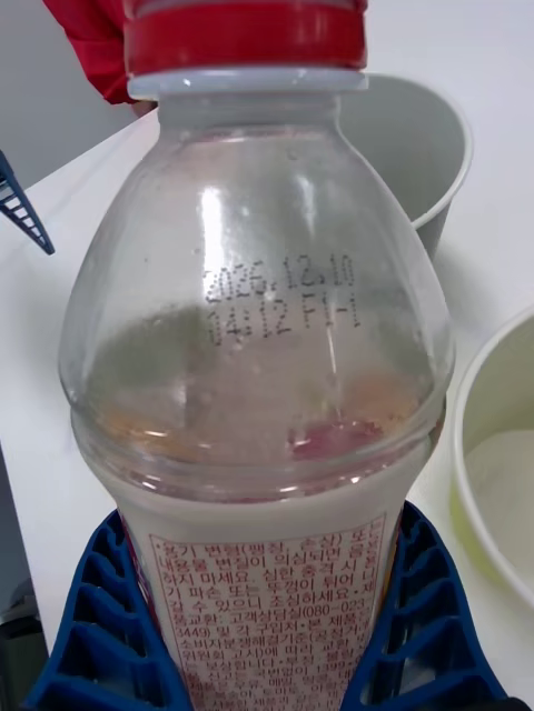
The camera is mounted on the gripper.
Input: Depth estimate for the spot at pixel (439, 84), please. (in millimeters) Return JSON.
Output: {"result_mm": 677}
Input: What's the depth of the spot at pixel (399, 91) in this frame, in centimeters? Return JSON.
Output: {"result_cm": 38.9}
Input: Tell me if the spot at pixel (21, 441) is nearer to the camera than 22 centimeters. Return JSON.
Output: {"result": false}
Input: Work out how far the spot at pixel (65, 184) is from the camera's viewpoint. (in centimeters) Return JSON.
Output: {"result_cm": 77.9}
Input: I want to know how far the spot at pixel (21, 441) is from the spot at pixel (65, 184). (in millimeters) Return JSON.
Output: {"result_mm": 481}
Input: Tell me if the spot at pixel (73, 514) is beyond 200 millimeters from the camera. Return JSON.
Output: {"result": true}
